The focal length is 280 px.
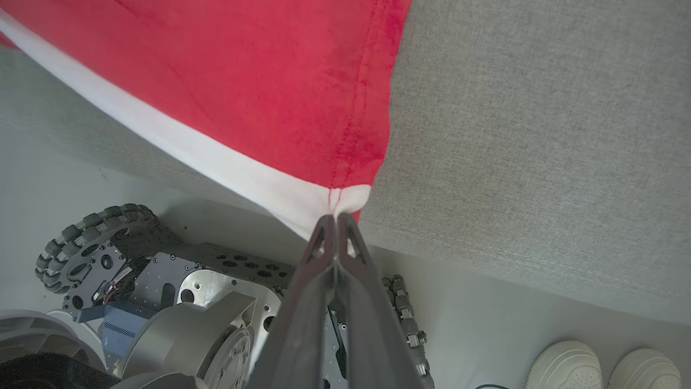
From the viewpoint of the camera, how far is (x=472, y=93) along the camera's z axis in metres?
0.163

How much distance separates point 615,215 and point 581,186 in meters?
0.029

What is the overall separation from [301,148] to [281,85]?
0.128ft

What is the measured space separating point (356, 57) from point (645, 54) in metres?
0.162

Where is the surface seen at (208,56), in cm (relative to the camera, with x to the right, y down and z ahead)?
(-8.2, -8.3, 17.0)

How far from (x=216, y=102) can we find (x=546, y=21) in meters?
0.195

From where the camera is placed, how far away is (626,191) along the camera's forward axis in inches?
6.30

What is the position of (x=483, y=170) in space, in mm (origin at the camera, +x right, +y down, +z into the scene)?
(85, -14, 169)

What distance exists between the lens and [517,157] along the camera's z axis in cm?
16.5

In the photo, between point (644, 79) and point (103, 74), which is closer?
point (644, 79)

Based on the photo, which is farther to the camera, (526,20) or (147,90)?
(147,90)

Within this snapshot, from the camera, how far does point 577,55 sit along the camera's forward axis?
6.05 inches

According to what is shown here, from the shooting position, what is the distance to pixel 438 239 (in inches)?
7.04

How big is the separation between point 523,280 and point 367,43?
0.180 meters

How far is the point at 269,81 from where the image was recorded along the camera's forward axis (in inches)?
6.67

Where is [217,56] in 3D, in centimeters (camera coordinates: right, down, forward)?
(-7.7, -8.3, 17.0)

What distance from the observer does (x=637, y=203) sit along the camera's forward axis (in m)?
0.160

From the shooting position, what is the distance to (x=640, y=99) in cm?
15.3

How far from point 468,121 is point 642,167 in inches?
4.22

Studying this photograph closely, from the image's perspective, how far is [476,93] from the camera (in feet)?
0.535
